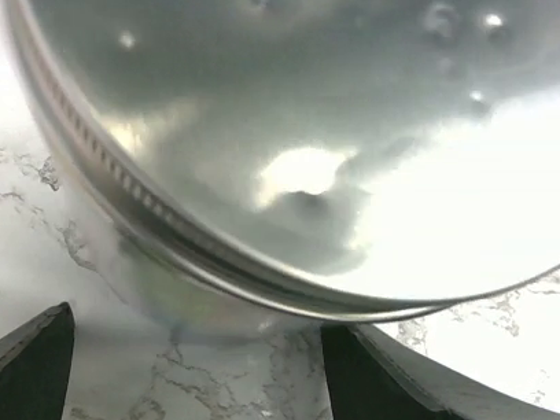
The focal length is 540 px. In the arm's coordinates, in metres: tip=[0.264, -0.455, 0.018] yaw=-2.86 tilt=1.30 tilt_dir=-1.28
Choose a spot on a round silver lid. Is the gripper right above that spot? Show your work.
Round silver lid: at (385, 109)
Where the gripper would land: (196, 319)
Gap right in the image ≈ 0.028 m
Gap up in the image ≈ -0.001 m
Image right, in the arm's axes = (cos(yaw), sin(yaw)) = (cos(-2.86), sin(-2.86)) = (-0.961, -0.278)
Image up, in the arm's axes = (-sin(yaw), cos(yaw)) = (0.278, -0.961)
Move = gap right × image right + gap up × image up = 0.028 × (-0.961, -0.278) + (-0.001) × (0.278, -0.961) = (-0.027, -0.007) m
New position = tip + move = (0.264, -0.455) + (-0.027, -0.007) = (0.237, -0.462) m
Length of the move = √((-0.027)² + (-0.007)²) = 0.028 m
Lined up (within 0.02 m)? 0.028 ≥ 0.02, so no
